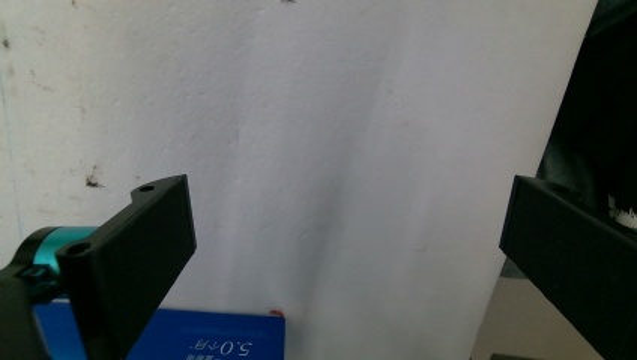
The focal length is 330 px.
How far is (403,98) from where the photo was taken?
0.598ft

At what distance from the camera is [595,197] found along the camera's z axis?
29.2cm

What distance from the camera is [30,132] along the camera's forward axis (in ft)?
0.561

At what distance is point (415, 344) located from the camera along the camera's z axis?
0.235 m

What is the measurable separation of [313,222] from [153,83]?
117 millimetres

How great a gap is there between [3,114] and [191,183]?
98 mm

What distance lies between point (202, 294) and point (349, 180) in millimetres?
119

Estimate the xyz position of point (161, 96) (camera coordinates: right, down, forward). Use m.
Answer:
(-0.083, -0.044, 0.171)

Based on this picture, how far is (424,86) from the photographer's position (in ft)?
0.594

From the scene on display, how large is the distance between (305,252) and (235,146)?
3.10 inches

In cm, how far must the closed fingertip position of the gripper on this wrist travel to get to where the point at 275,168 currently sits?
8.3

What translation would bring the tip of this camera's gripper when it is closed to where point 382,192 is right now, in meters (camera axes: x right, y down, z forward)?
(0.029, 0.000, 0.084)

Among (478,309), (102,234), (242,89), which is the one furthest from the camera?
(478,309)

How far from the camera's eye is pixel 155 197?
7.7 cm

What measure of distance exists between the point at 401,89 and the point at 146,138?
0.468 ft

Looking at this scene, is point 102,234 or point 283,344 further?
point 283,344

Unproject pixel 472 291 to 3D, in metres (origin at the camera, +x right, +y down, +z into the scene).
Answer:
(0.107, 0.078, 0.225)

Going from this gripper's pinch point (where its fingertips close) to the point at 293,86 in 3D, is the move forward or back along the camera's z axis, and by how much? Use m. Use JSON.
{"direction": "forward", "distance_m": 0.062}

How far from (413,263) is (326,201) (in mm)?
74

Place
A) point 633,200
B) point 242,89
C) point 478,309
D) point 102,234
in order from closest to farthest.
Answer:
point 102,234, point 242,89, point 478,309, point 633,200

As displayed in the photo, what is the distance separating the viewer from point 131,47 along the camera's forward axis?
0.535ft

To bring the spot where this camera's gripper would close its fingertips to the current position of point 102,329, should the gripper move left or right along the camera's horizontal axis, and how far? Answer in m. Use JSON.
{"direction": "left", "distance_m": 0.049}

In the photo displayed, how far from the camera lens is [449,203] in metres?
0.204

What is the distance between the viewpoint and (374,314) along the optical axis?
0.735 feet

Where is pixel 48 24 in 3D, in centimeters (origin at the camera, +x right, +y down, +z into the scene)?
(-13.1, -7.6, 15.7)

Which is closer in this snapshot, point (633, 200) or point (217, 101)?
point (217, 101)

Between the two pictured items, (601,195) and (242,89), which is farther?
(601,195)
